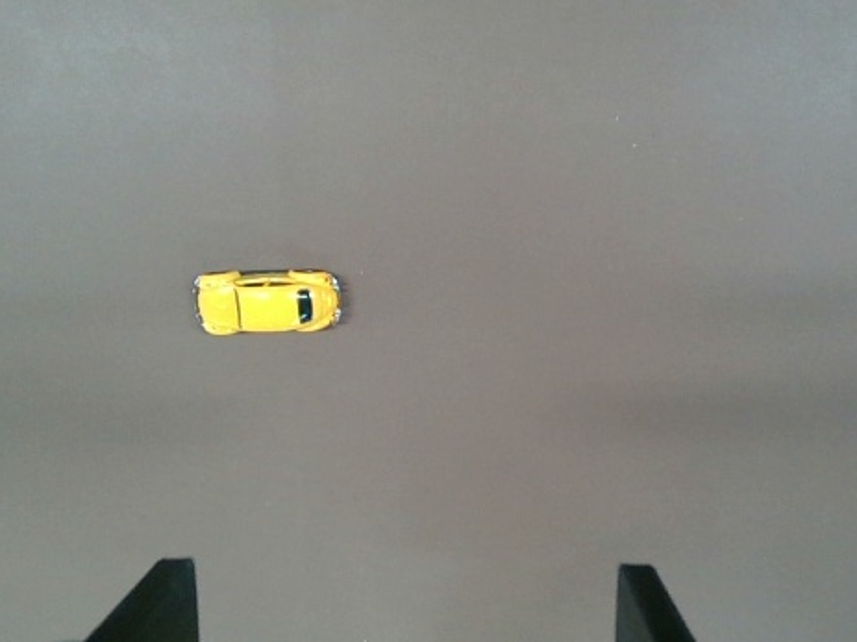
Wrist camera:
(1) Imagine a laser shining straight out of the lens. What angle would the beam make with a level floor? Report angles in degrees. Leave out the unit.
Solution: 75
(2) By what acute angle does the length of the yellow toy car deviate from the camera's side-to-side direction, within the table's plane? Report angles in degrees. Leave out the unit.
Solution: 3
